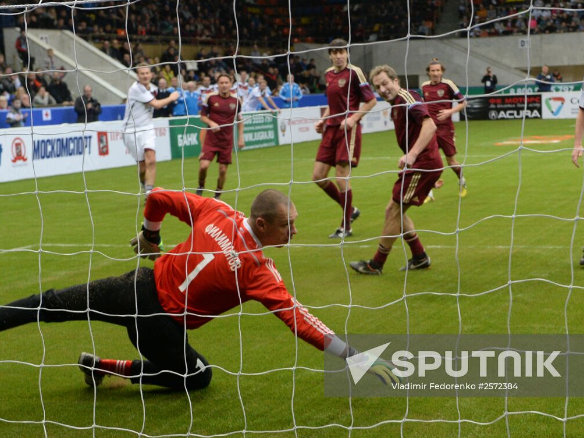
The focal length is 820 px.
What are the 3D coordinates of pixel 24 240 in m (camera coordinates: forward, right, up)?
(9.78, -3.20, -0.26)

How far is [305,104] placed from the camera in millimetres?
29836

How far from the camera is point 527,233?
862cm

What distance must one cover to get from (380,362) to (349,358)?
0.15m

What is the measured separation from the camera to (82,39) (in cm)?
2793

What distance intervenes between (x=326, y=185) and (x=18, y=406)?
16.8 ft

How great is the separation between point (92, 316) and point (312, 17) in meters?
35.9

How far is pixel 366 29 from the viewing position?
122 ft

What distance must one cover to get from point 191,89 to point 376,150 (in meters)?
5.32

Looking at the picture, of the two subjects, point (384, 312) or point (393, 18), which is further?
point (393, 18)

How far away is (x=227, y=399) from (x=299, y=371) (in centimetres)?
57

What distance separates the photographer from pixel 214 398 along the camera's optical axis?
450cm

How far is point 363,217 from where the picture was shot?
10442 mm

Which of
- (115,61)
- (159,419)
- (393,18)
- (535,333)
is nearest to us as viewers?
(159,419)

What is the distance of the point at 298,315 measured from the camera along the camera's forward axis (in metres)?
3.75

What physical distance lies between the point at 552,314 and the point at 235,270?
2718mm

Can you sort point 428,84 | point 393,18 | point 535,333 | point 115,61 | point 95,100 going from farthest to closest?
point 393,18
point 115,61
point 95,100
point 428,84
point 535,333

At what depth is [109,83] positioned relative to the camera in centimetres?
2769

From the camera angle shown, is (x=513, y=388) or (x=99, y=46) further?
(x=99, y=46)

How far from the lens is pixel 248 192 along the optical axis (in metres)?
13.2

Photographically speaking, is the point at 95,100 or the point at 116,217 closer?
the point at 116,217

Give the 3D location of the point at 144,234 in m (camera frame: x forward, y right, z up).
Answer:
(4.50, -0.81, -0.09)

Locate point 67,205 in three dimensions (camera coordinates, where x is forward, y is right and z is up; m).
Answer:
(12.41, -3.41, 0.20)
